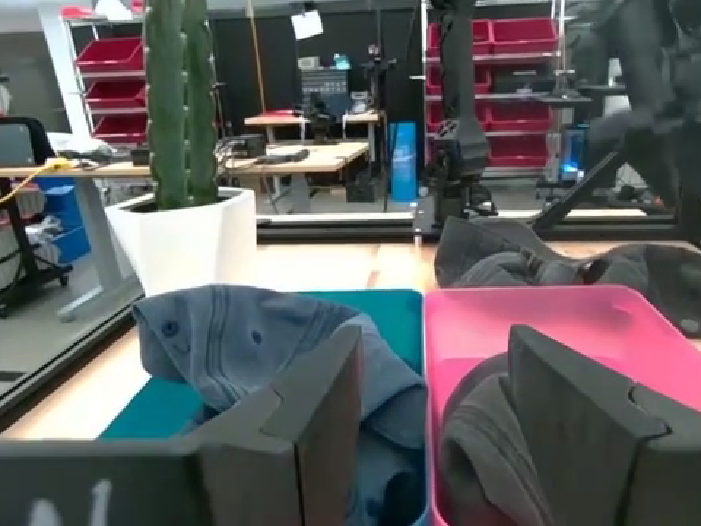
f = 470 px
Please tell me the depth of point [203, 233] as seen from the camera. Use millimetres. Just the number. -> 485
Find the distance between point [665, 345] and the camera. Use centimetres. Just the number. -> 35.4
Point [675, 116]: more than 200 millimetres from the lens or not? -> yes
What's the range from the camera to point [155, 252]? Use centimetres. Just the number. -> 48.6
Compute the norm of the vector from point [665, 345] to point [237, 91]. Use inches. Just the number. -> 214.5
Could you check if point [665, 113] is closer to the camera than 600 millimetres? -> yes
